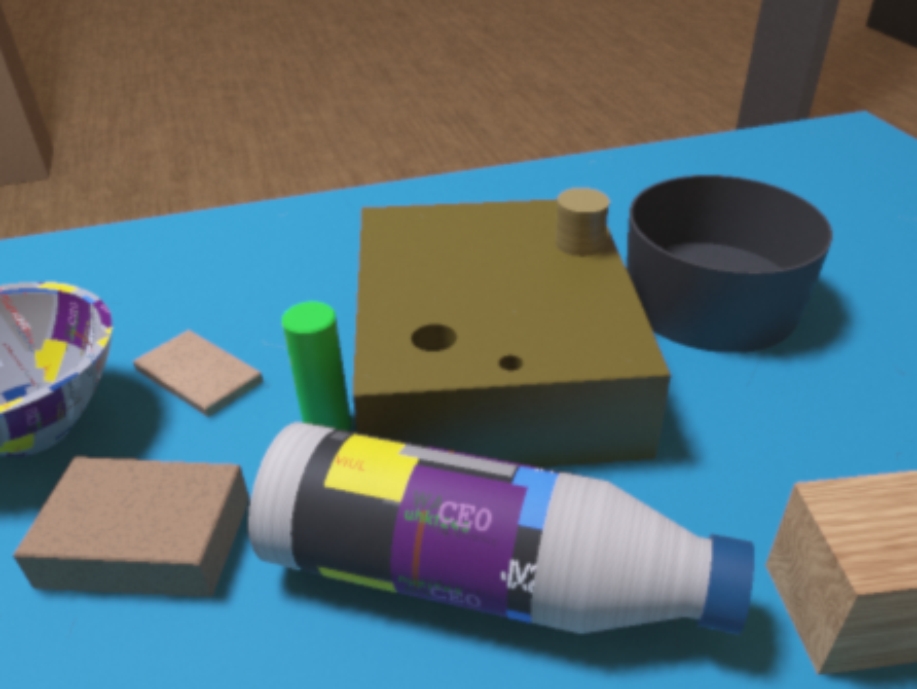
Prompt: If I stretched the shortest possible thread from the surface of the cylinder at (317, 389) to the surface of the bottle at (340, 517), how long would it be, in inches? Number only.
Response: 1

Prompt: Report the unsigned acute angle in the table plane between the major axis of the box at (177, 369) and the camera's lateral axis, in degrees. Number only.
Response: 40

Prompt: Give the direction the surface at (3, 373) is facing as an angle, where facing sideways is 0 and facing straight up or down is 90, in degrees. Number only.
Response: 37

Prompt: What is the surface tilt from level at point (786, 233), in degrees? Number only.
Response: 86

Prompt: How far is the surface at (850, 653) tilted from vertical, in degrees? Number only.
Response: 0

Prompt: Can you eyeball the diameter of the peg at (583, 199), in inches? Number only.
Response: 1

